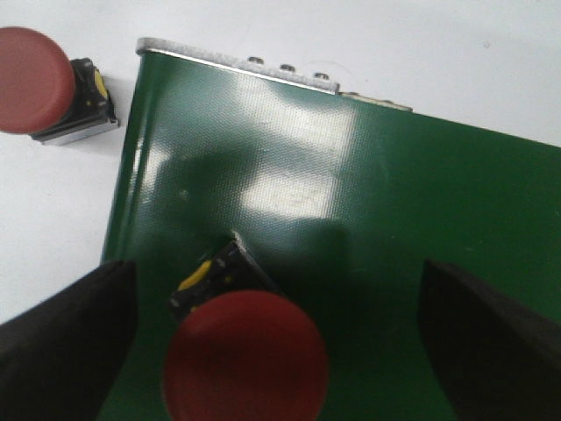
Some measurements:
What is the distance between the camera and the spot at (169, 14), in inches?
9.2 inches
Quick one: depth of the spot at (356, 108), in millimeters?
180 millimeters
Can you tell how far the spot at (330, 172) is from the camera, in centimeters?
18.0 centimeters
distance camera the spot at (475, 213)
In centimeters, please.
18.9 centimeters
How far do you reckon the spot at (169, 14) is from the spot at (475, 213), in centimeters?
18.5 centimeters
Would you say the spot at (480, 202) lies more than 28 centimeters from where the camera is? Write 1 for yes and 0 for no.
0
